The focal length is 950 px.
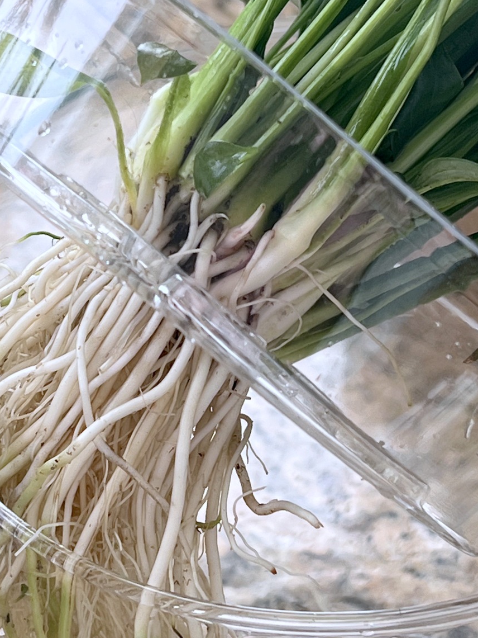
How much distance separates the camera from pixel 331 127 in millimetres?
212

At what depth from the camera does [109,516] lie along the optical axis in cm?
30

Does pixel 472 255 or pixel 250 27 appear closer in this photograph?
pixel 472 255

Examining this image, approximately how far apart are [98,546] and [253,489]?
66mm

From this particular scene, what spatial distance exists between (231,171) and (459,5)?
0.27 feet

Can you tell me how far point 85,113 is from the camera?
0.79 ft

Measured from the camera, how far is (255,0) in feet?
0.87

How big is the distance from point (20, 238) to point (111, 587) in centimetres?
15

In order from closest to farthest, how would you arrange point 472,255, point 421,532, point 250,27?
point 472,255, point 250,27, point 421,532

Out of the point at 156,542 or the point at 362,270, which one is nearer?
the point at 362,270

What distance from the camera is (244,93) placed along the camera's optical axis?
8.9 inches

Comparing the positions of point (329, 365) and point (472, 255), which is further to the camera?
point (329, 365)

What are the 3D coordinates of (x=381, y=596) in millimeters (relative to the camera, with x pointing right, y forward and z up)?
(57, 388, -111)

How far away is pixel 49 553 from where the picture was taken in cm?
27

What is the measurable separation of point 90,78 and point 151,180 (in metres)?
0.03

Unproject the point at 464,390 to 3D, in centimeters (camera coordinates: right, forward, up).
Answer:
(6, 25, -2)

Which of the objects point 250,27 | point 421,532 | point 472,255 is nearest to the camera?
point 472,255

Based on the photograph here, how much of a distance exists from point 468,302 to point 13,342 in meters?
0.15

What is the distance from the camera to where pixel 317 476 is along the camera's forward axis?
0.42 meters

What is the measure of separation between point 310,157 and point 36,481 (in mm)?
128

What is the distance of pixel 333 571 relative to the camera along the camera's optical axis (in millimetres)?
395

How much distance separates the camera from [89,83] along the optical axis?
23cm

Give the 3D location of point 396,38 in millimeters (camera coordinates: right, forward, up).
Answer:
(43, 259, 77)
